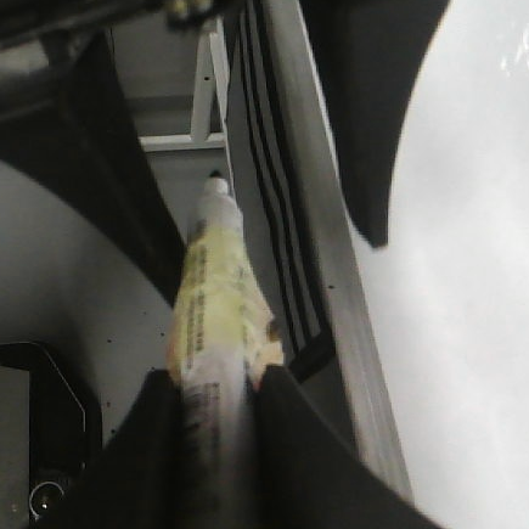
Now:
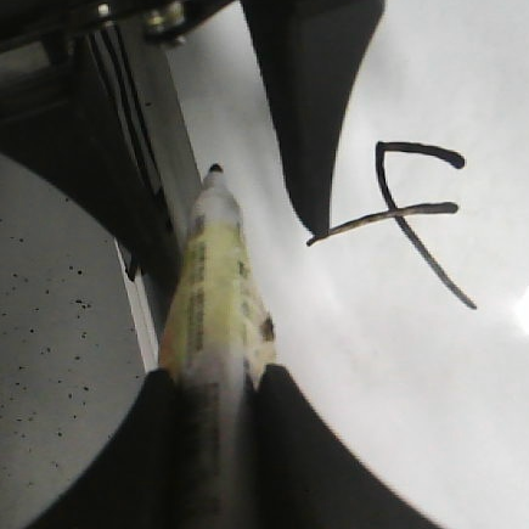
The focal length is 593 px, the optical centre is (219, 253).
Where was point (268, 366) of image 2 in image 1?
on the gripper
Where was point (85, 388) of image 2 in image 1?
hidden
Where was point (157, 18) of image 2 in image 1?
moved
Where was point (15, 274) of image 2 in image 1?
[152, 368]
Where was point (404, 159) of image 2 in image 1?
out of view
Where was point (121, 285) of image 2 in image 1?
hidden
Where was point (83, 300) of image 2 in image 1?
hidden
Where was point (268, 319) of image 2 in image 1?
moved
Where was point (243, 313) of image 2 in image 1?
moved
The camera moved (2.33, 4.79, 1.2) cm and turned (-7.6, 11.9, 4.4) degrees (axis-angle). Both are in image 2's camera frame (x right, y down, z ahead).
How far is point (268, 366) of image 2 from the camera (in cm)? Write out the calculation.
In image 1: it moves with the camera, so can't triangulate
Estimated depth ~ 11.7 cm
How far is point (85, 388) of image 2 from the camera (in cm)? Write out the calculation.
In image 1: hidden, so can't triangulate
Estimated depth ~ 100.1 cm
